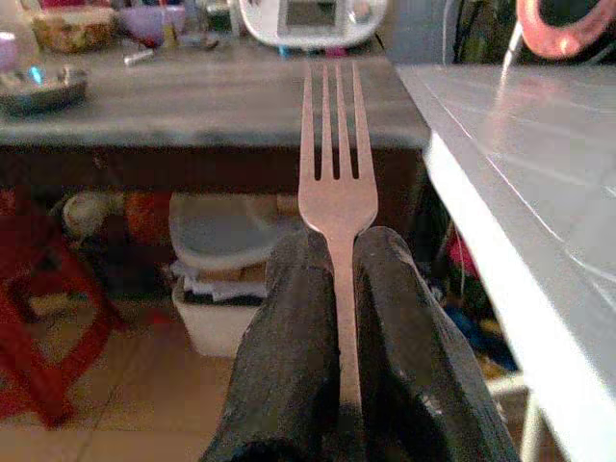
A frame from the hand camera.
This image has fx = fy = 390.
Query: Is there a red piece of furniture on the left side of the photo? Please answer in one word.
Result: Yes
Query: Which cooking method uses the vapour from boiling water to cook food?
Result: Steaming
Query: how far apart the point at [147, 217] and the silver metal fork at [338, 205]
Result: Between the point at [147, 217] and the silver metal fork at [338, 205], the distance is 40 inches.
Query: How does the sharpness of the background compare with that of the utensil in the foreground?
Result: The background is noticeably blurrier than the utensil in the foreground.
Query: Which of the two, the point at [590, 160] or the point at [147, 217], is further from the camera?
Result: Looking at the point at [590, 160] and the point at [147, 217], the one further back is the point at [147, 217].
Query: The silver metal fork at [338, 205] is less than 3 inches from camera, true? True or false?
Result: False.
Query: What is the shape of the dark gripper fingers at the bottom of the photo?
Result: The gripper fingers are elongated with rounded tips.
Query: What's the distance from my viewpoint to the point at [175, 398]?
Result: From where the picture was taken, the point at [175, 398] is about 35 inches away.
